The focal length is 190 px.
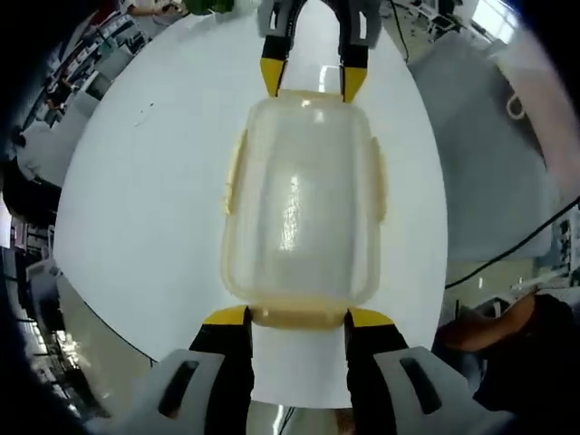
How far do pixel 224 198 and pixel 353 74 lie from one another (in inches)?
8.18

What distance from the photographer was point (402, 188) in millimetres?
229

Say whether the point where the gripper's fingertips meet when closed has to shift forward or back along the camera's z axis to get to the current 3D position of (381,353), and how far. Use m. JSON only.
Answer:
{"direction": "back", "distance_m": 0.068}

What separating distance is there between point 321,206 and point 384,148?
5.80 inches

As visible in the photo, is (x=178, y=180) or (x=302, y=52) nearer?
(x=178, y=180)

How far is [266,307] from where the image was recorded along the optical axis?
11.0cm

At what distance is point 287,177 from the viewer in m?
0.19

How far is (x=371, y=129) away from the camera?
24.9 cm

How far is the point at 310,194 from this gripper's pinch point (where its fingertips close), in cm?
9.8

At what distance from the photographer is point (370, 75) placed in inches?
10.88

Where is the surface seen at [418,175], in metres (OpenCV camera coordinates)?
(0.175, -0.061, 0.231)

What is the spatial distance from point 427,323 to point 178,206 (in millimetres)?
393

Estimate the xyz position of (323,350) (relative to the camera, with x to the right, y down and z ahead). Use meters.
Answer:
(0.033, 0.163, 0.195)

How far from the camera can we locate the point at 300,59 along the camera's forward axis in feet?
0.97

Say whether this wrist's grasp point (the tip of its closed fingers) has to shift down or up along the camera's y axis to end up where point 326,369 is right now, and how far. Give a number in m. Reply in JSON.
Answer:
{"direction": "down", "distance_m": 0.144}

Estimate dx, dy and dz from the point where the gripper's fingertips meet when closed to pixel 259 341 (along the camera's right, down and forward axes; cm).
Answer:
(-4.3, 10.3, 7.7)

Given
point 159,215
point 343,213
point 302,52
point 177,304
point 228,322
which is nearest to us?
point 228,322

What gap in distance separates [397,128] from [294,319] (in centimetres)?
29.4

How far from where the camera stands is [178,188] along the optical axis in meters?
0.25

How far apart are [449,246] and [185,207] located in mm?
384

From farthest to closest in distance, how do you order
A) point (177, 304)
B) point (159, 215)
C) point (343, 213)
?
1. point (159, 215)
2. point (177, 304)
3. point (343, 213)

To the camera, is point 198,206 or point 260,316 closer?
point 260,316

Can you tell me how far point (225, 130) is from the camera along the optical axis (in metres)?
0.26

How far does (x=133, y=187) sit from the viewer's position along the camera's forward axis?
260mm

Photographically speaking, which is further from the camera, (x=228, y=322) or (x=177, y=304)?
(x=177, y=304)

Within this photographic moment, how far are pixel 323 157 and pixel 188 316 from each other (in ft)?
0.88

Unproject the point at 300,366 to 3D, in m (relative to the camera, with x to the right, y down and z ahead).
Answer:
(0.006, 0.189, 0.191)
